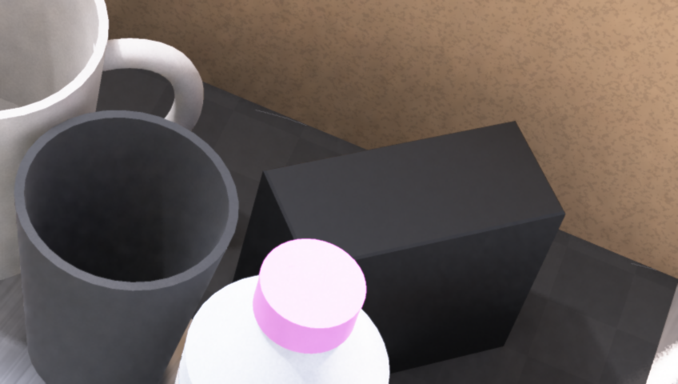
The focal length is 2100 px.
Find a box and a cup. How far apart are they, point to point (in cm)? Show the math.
Box: at (421, 234), depth ≈ 66.2 cm
Cup: at (121, 230), depth ≈ 70.0 cm
Gap in the image plane ≈ 9.9 cm
Depth gap = 70.0 - 66.2 = 3.8 cm
Straight-line distance = sqrt(gap in the image plane^2 + depth gap^2) = sqrt(9.9^2 + 3.8^2) = 10.6 cm
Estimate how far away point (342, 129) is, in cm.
78.1
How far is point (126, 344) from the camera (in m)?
0.657
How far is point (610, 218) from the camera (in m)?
0.766
